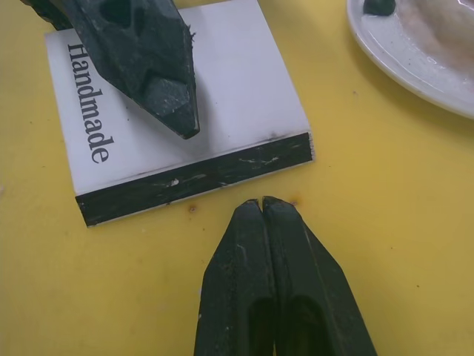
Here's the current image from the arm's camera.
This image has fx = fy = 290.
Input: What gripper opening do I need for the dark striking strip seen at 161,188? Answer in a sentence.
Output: From the image, the width of the dark striking strip seen at 161,188 is estimated at 1.0 centimetres.
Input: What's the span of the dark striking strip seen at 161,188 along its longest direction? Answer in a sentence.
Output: End to end, the dark striking strip seen at 161,188 spans about 8.5 centimetres.
